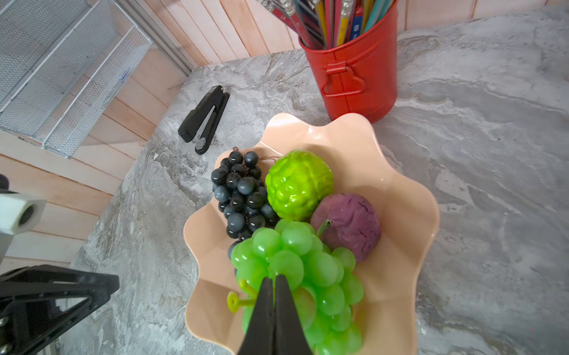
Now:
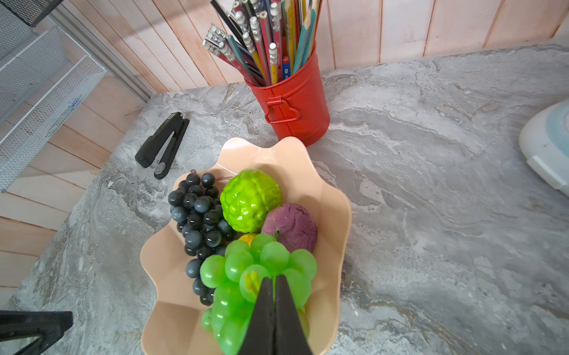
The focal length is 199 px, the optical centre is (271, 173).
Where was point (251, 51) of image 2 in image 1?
[314, 3]
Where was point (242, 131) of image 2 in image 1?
[286, 107]
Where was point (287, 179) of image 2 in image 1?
[343, 164]
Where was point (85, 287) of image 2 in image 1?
[135, 249]
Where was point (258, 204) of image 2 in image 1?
[310, 192]
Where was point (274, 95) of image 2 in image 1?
[336, 61]
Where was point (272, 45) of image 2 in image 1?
out of view
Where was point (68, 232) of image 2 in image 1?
[122, 198]
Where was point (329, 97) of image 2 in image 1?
[399, 66]
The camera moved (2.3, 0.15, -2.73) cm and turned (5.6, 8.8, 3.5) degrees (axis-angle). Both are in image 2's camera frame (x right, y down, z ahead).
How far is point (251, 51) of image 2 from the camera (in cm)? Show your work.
In image 1: (314, 3)
Lens distortion: small, but non-square pixels can throw off triangulation
Depth by eye ~ 19.9 cm
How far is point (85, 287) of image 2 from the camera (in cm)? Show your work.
In image 1: (135, 249)
Lens distortion: small, but non-square pixels can throw off triangulation
Depth by eye ~ 36.5 cm
